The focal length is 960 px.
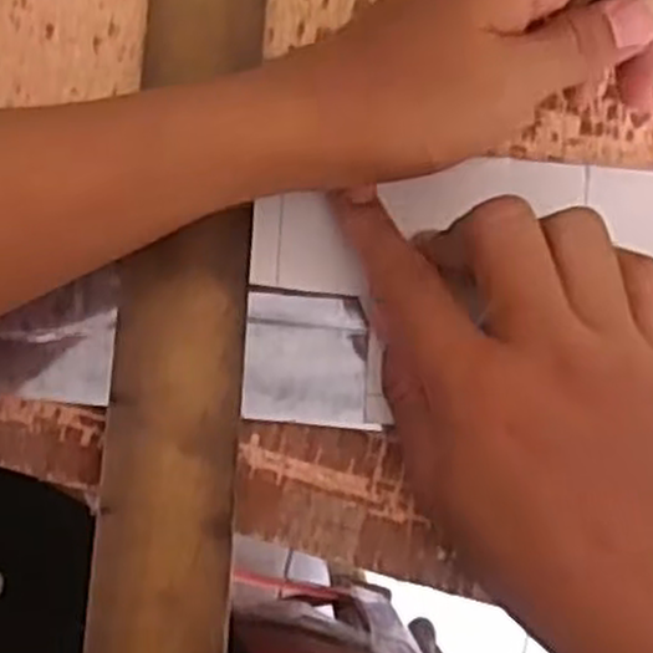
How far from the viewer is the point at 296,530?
1.154 ft

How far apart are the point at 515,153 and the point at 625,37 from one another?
0.203ft

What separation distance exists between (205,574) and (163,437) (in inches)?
1.93

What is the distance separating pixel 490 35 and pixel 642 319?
10.4cm

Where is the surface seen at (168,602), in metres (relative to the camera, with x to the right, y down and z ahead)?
(-0.054, 0.094, 0.328)

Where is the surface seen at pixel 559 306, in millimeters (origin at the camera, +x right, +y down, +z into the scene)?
(72, -7, 317)

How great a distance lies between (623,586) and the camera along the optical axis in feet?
1.015

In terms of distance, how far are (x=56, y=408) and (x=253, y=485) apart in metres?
0.077

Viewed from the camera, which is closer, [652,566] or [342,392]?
[652,566]

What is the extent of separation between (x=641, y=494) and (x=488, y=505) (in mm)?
45

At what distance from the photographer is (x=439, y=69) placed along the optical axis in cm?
32.0

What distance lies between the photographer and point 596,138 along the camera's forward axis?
1.297ft

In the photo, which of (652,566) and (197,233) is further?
(197,233)

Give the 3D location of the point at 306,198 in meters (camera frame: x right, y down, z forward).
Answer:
(-0.008, -0.049, 0.368)

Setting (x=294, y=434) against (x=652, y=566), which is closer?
(x=652, y=566)

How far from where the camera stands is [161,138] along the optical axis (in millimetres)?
296

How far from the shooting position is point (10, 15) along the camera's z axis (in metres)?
0.368

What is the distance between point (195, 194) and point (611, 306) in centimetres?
13.7

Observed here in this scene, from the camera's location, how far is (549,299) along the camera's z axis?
317 millimetres

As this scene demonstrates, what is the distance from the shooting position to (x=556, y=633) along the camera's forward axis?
0.319 m

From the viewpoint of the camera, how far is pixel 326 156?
323 millimetres
